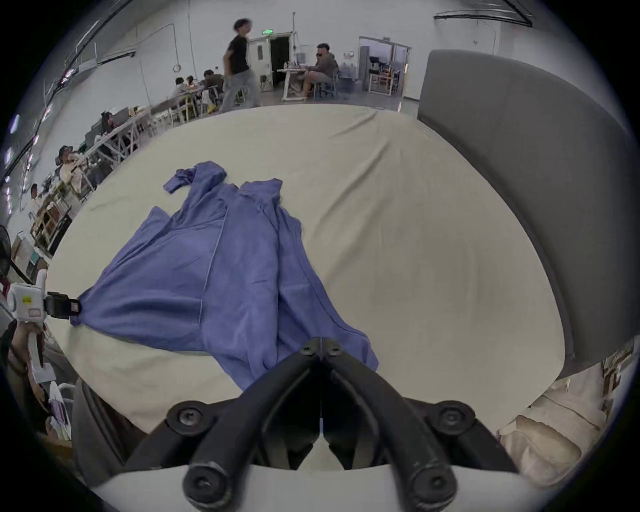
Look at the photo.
**Question:** Quick one: depth of the spot at pixel 285,132?
(A) 583 mm
(B) 164 mm
(C) 309 mm
**Answer:** (A) 583 mm

**Question:** Camera-to-spot at pixel 234,215 range?
(A) 572 mm
(B) 307 mm
**Answer:** (B) 307 mm

**Question:** From where this photo was taken, how far away is the spot at pixel 229,277?
(A) 247 mm
(B) 129 mm
(C) 895 mm
(D) 470 mm
**Answer:** (A) 247 mm

**Question:** I need to know if the spot at pixel 427,176 is closer than 690 mm to the camera.
(A) No
(B) Yes
**Answer:** (B) Yes

**Question:** Length of the straight line joining the spot at pixel 245,252 and the spot at pixel 285,132?
(A) 379 mm
(B) 544 mm
(C) 264 mm
**Answer:** (B) 544 mm

**Question:** I want the depth gap: how far behind the spot at pixel 245,252 is the spot at pixel 356,148?
(A) 233 mm
(B) 140 mm
**Answer:** (A) 233 mm

**Question:** Estimate the distance between the camera and the spot at pixel 322,247.
(A) 133 mm
(B) 284 mm
(C) 194 mm
(D) 91 mm
**Answer:** (B) 284 mm

